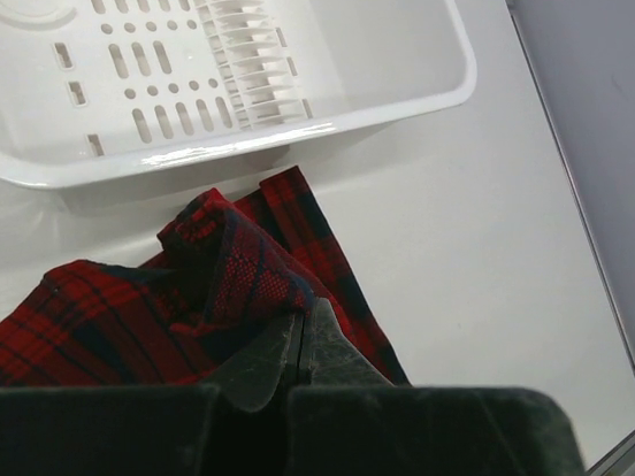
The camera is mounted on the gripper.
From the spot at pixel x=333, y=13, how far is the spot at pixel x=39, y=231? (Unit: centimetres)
It's about 33.8 cm.

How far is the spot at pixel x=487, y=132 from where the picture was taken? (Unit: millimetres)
Maybe 600 mm.

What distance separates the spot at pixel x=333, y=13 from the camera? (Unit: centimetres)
Around 45.9 cm.

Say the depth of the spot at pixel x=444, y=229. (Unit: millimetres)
The depth is 532 mm.

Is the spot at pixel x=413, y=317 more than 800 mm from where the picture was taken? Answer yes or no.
no

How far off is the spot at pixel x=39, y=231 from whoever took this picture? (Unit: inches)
That's 13.7 in.

